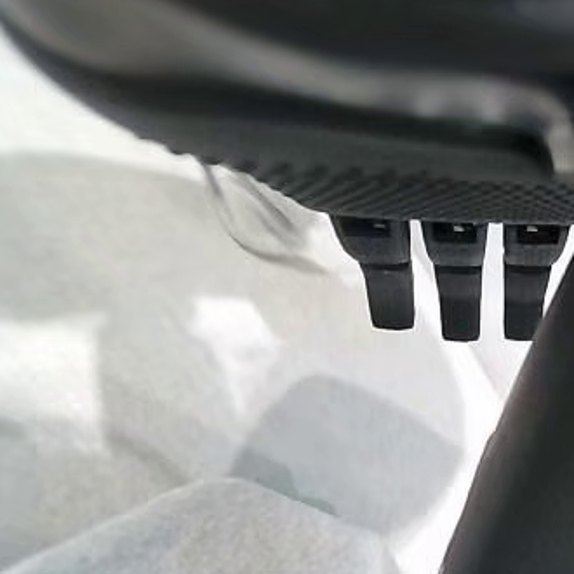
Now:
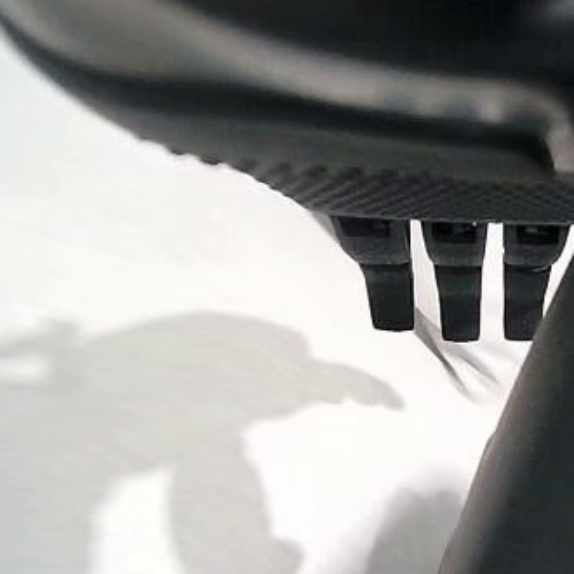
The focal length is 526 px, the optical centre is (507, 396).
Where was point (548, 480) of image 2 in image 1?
on the gripper
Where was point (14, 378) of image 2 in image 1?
out of view
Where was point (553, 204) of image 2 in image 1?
on the gripper
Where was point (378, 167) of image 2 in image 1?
on the gripper
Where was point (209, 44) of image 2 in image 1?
on the gripper
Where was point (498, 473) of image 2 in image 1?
on the gripper
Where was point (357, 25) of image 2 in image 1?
on the gripper
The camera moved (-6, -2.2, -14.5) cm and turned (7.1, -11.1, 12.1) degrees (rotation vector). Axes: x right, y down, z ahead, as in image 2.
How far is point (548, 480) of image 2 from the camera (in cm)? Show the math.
In image 1: it moves with the camera, so can't triangulate
Depth ≈ 7.1 cm
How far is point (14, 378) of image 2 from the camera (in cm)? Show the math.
In image 1: out of view, so can't triangulate
Depth ≈ 20.3 cm
